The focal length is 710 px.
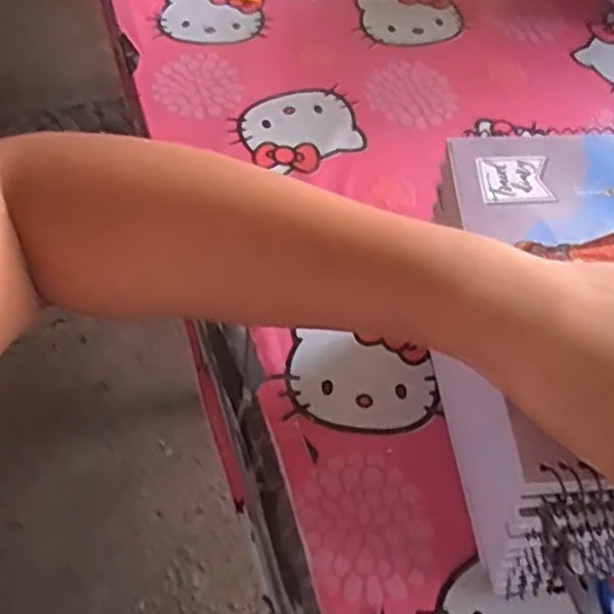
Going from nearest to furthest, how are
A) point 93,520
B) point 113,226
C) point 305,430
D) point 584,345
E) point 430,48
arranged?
point 584,345
point 113,226
point 305,430
point 430,48
point 93,520

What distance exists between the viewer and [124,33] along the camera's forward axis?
52.7 centimetres

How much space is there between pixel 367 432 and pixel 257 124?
0.227m

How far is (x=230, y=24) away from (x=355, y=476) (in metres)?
0.360

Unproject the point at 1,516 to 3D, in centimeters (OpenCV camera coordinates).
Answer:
(-50.4, 34.1, 123.2)

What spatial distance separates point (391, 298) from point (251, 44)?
35.2 cm

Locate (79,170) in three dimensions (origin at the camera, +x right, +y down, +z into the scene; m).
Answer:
(-0.084, -0.051, 0.262)

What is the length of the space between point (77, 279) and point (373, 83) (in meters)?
0.295

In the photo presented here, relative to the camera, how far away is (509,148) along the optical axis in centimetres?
29.8

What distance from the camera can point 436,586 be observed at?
326 millimetres

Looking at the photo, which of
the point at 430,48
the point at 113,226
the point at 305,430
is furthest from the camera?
the point at 430,48

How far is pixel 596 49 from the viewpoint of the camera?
1.689 feet

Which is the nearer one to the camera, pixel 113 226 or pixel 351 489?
pixel 113 226

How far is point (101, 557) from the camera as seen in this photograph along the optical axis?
1203mm

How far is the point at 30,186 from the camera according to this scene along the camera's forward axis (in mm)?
263

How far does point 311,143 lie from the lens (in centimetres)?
46.3

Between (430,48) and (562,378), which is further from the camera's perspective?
(430,48)

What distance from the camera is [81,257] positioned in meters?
0.270

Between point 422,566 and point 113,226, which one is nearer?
point 113,226

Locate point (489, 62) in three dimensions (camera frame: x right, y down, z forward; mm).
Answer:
(134, -180, 506)

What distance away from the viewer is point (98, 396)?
1.313 meters

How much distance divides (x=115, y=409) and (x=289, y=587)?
1043mm

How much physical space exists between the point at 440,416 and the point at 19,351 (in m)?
1.094
